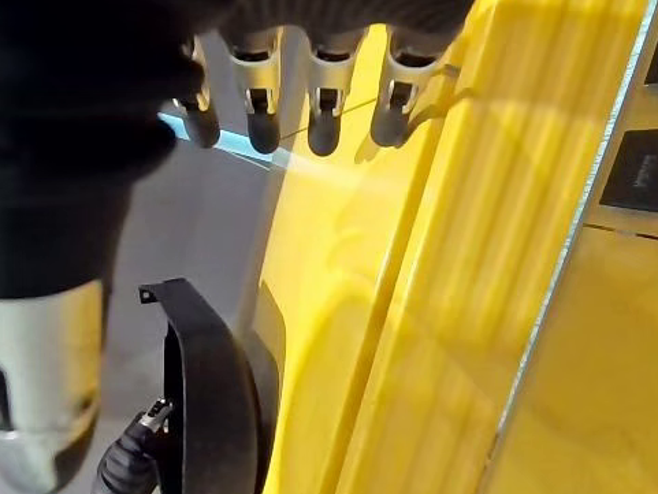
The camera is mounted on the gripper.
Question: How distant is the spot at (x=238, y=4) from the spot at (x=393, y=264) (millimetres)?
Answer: 86

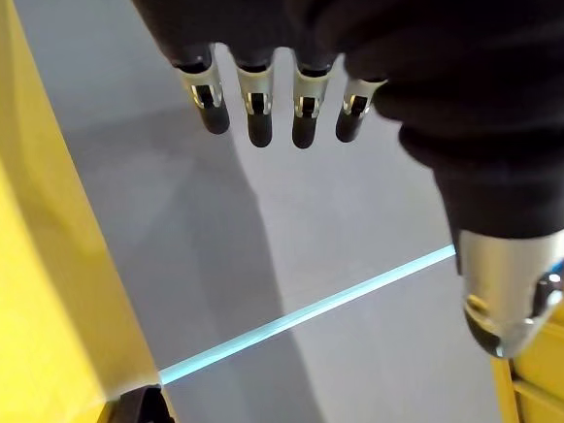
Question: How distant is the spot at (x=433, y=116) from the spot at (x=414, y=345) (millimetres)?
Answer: 860

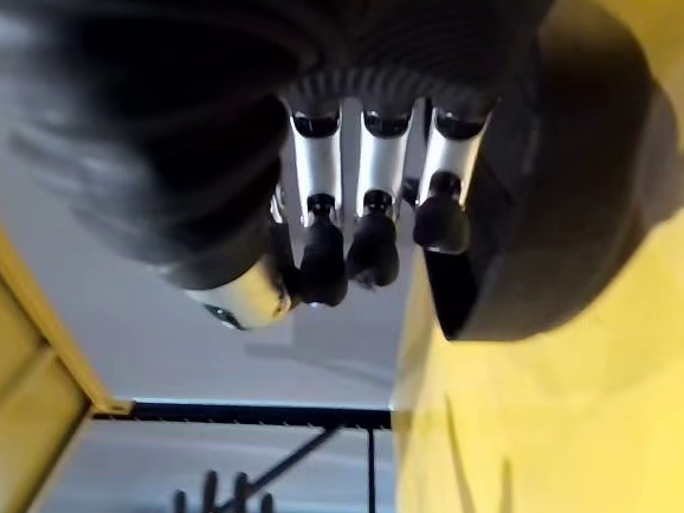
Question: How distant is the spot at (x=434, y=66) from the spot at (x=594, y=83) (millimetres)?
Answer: 69

